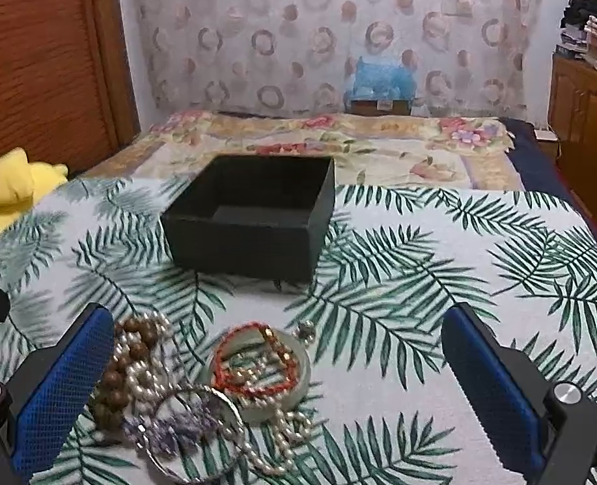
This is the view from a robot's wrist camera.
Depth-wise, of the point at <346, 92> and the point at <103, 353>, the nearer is the point at <103, 353>.
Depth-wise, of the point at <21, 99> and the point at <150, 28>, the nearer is the point at <21, 99>.
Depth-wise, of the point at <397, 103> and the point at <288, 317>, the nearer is the point at <288, 317>.
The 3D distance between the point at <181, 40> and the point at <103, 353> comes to 2.40 m.
